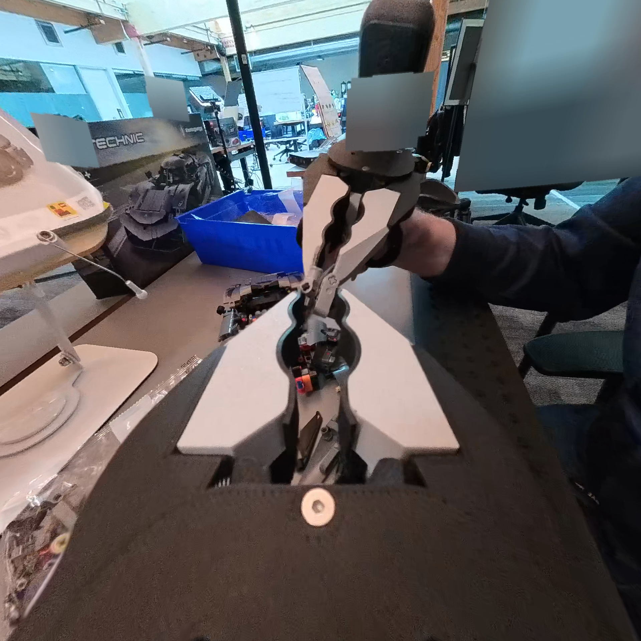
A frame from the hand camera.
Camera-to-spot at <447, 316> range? Seen from the camera, the spot at <447, 316> lies at a depth of 344 mm.
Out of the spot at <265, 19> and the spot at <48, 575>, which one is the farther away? Between the spot at <265, 19> and the spot at <48, 575>, the object deeper in the scene is the spot at <265, 19>.
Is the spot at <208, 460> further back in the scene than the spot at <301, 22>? No
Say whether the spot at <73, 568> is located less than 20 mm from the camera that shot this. No
